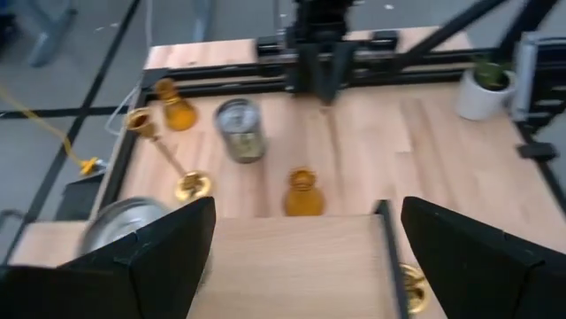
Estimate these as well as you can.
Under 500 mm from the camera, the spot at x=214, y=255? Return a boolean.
true
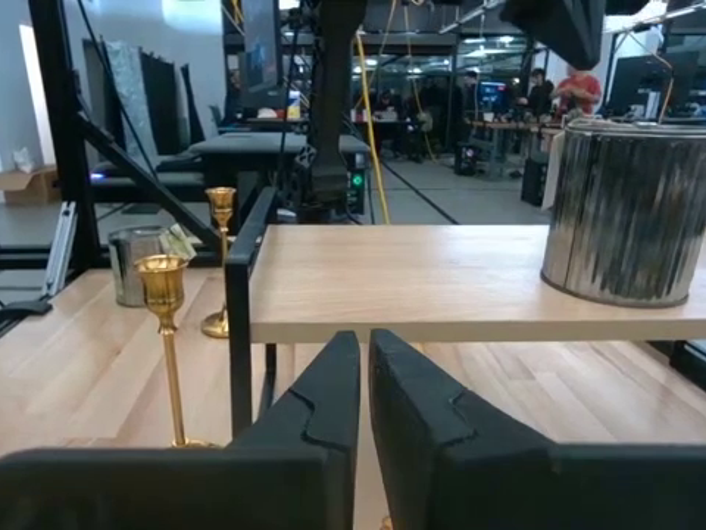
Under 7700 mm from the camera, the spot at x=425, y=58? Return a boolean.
true
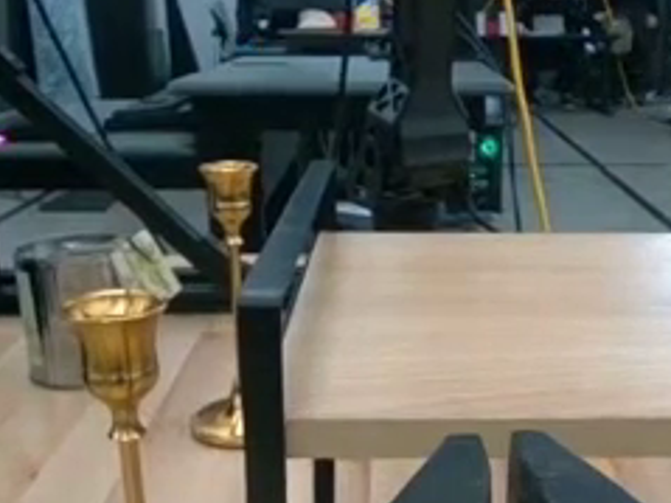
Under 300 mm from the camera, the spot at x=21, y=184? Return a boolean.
false
